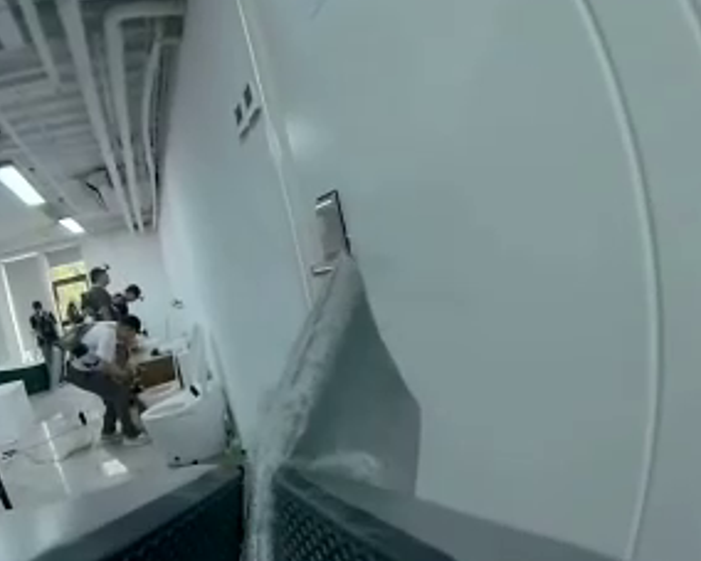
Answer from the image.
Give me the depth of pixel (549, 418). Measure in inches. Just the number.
15.1
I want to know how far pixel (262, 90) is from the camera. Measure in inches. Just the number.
31.0
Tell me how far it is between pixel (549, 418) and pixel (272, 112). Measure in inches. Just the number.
29.7
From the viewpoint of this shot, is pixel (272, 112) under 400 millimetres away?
no
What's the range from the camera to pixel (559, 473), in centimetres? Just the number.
37.8
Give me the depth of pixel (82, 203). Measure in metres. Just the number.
3.187
